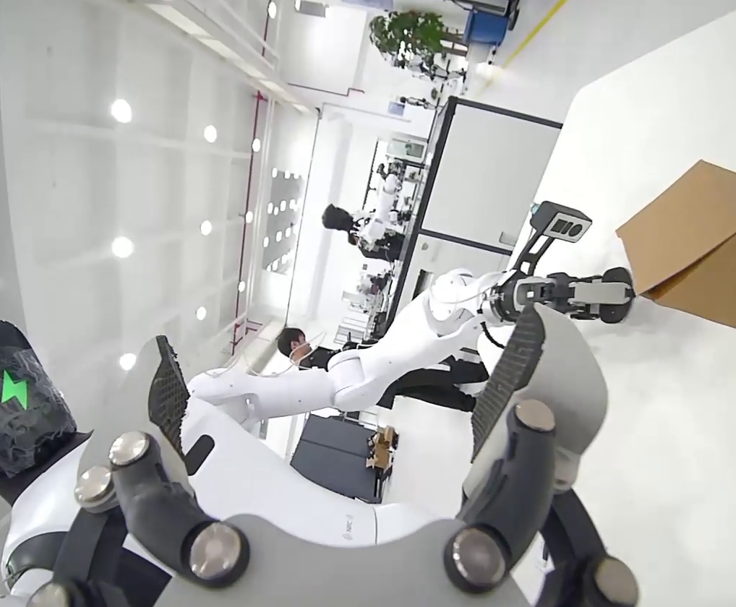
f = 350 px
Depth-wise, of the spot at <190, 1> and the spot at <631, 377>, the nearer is the spot at <631, 377>.
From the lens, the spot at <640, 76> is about 0.49 metres away.
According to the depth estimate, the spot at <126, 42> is 3.75 metres from the camera.
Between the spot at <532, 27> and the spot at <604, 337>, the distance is 4.32 metres.
